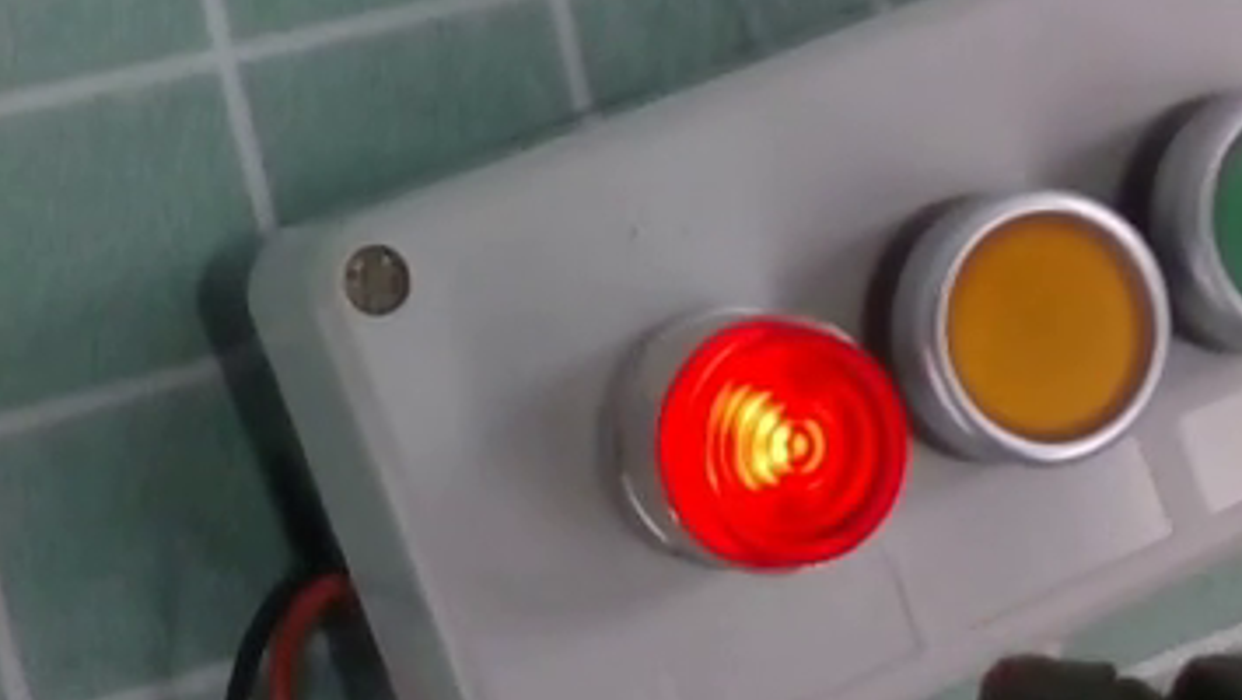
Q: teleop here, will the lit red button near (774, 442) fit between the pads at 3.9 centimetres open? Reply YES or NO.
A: YES
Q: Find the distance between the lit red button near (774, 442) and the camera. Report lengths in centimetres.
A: 20.5
